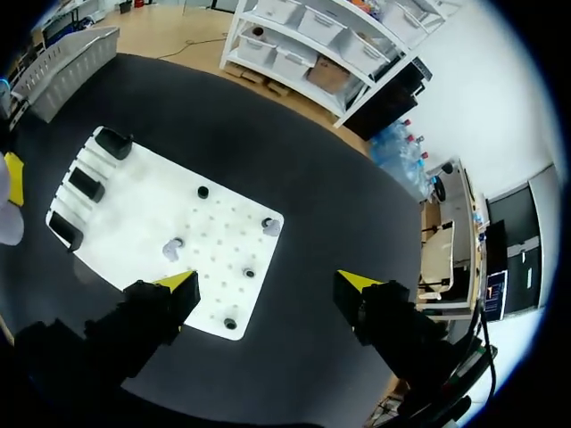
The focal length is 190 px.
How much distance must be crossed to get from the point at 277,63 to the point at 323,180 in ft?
4.478

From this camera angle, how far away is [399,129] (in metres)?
1.277

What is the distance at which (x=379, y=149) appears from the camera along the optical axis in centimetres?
148.3

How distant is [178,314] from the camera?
0.069 meters

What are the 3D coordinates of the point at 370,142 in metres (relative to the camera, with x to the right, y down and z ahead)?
(0.967, -0.656, 1.627)

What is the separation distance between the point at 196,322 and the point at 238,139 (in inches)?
9.06

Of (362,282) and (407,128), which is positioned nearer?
(362,282)

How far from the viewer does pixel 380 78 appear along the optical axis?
0.959m

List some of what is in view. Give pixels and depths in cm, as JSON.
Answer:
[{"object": "earbud", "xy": [171, 247], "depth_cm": 14.6}]

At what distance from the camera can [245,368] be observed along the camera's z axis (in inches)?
6.34

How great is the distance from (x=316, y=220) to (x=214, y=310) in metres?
0.169

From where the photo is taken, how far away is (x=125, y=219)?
157 mm

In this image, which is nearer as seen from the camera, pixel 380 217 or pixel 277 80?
pixel 380 217

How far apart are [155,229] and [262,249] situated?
120 millimetres

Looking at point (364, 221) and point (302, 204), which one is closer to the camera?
point (302, 204)

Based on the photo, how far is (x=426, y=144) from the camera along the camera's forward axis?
4.876 ft

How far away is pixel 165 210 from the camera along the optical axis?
178mm

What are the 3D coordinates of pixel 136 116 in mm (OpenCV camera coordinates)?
(-196, -131, 194)
